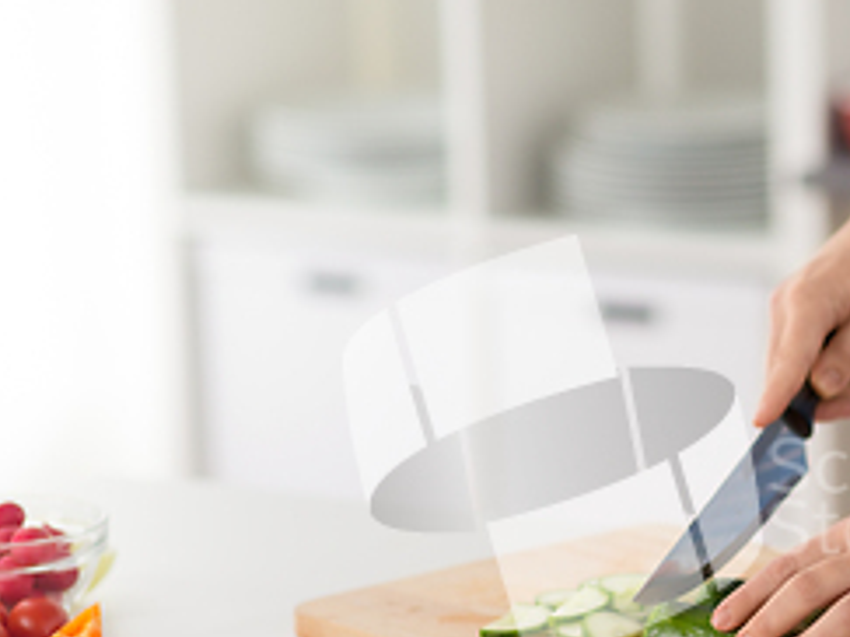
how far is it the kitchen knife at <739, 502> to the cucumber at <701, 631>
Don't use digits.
Thirteen centimetres

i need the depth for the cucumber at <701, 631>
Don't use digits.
One hundred eighty-six centimetres

